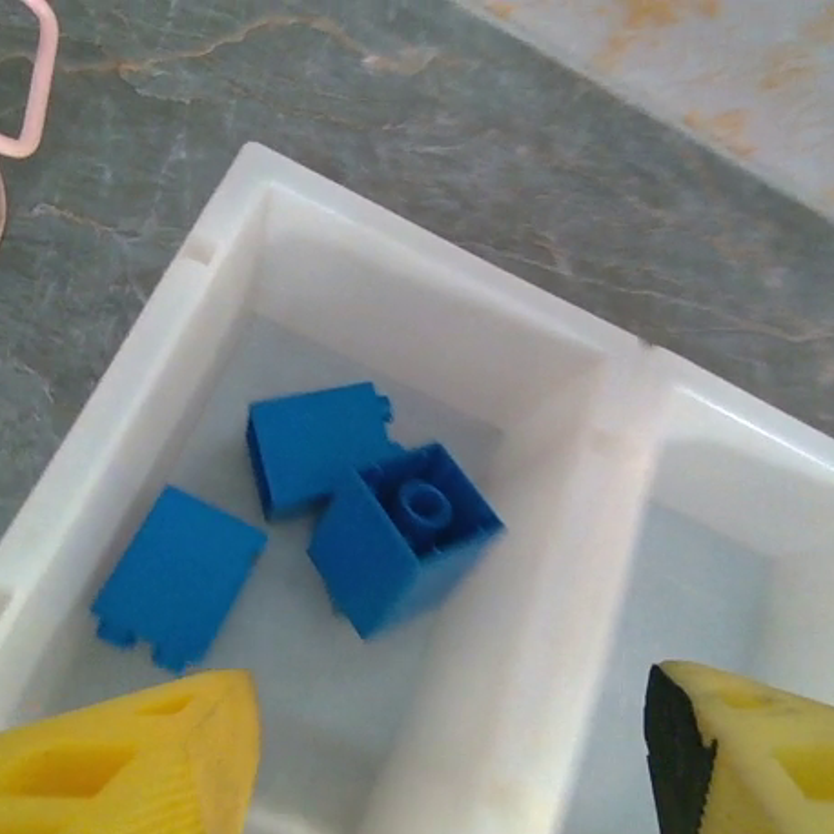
**If the image were flipped only top to bottom, which side of the blue brick @ (x=305, y=436) would the blue lego @ (x=170, y=590) be on, right or left?**
left

**In a left-right flipped copy of this picture, which side would the blue brick @ (x=305, y=436) be on relative to the blue lego @ (x=170, y=590), left or right?**
left

